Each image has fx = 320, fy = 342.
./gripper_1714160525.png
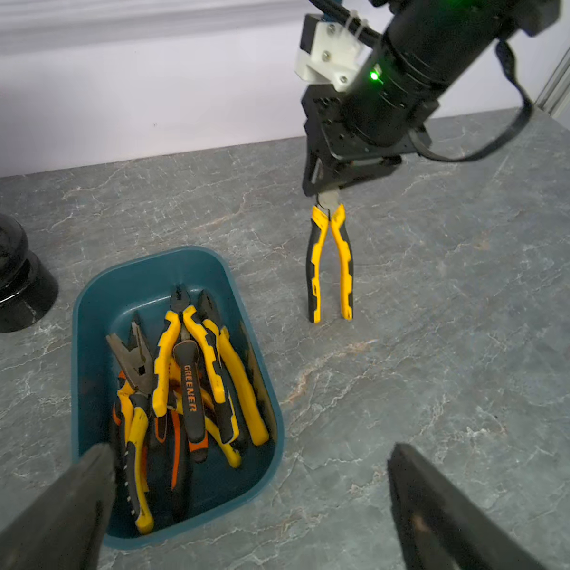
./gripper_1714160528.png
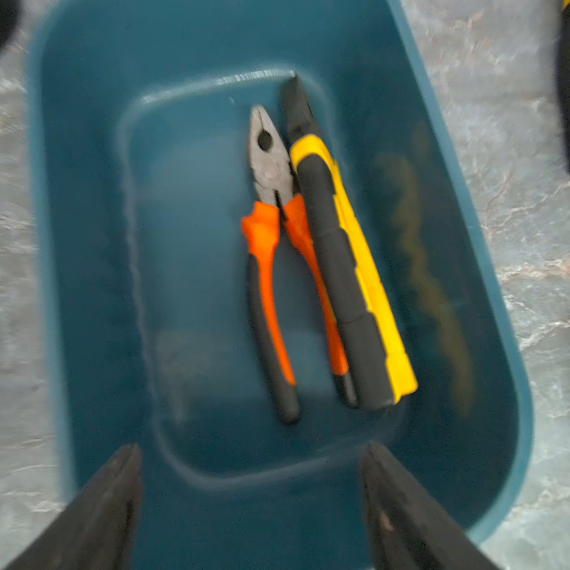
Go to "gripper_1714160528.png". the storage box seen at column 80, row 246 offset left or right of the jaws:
Left by 74 mm.
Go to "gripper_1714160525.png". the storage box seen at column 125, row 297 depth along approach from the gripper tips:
269 mm.
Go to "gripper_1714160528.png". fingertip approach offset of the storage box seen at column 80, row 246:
73 mm.
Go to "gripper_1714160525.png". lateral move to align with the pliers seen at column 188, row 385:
Left by 49 mm.
